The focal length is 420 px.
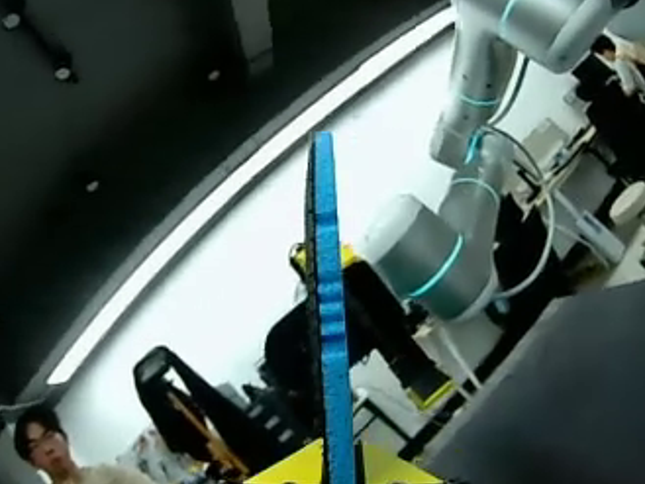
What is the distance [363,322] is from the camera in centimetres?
29.9

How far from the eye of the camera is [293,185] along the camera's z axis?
351.3 centimetres

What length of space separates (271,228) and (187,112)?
1.249 m

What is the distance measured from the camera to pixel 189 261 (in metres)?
3.405

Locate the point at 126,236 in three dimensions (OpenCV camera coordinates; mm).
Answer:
(-1590, -76, 3106)

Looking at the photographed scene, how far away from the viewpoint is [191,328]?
324.0cm

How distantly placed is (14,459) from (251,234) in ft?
9.421

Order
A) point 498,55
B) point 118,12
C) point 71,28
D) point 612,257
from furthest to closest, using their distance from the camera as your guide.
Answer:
1. point 612,257
2. point 118,12
3. point 71,28
4. point 498,55

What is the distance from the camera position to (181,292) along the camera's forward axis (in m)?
3.333

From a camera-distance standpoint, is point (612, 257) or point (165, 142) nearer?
point (612, 257)

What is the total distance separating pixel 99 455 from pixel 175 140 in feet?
9.385

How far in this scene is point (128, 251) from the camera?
3078mm

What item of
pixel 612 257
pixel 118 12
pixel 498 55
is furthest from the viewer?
pixel 612 257

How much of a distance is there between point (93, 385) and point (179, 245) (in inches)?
61.06

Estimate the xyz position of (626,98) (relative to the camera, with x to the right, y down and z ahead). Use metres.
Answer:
(2.405, -1.237, 2.547)

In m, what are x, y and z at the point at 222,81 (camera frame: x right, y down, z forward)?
(-0.874, -1.404, 3.349)

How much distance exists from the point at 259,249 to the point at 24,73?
2262 mm

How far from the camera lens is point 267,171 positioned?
11.710 ft

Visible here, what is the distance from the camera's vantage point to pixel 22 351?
285.5 centimetres

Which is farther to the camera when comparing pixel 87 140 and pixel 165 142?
pixel 165 142

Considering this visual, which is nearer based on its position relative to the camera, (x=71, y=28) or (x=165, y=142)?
(x=71, y=28)

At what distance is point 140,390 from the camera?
221.4 cm

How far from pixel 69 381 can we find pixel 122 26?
9.939 ft
